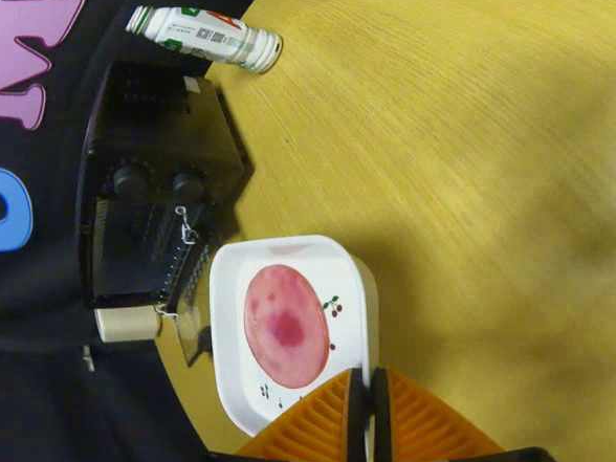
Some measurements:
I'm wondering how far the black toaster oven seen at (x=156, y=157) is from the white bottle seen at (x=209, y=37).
Roughly 6.6 in.

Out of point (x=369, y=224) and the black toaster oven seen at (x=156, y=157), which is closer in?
Point (x=369, y=224).

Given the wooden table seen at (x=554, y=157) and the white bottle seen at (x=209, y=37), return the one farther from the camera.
The white bottle.

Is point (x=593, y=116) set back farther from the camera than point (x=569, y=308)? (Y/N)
N.

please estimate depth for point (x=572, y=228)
Roughly 6.0 in.

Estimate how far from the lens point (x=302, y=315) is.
Roughly 7.8 in.

